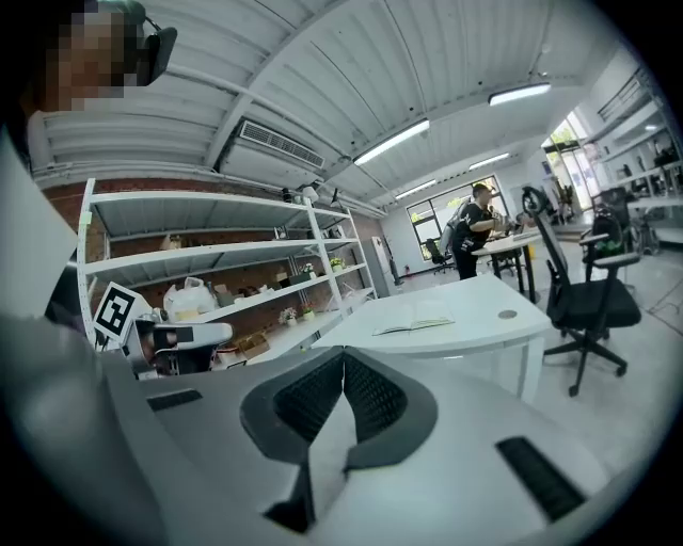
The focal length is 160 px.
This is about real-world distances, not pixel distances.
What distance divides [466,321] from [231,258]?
1.631m

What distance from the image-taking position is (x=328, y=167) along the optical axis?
272.2cm

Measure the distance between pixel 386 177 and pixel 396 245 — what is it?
2700mm

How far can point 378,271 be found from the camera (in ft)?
11.188

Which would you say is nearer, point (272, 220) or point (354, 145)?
point (272, 220)

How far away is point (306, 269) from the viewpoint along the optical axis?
1.693 meters

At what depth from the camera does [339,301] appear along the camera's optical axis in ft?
5.953

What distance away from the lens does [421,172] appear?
3476 millimetres

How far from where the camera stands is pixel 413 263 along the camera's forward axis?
554.4cm

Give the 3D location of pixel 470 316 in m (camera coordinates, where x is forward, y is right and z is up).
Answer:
(0.431, 0.406, -0.149)

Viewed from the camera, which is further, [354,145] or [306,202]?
[354,145]

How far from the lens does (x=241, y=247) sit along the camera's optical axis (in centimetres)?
109.1

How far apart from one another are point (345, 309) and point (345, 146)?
2486mm

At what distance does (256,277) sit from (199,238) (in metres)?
0.771

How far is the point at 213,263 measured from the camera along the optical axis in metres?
1.260

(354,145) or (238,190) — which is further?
(354,145)

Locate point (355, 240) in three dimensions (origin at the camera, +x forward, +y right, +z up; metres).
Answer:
(2.577, 0.201, 0.479)

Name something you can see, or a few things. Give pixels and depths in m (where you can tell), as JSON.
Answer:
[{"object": "white table", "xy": [481, 306], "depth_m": 0.450}, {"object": "open notebook", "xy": [417, 319], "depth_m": 0.556}, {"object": "small round disc", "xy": [508, 315]}]
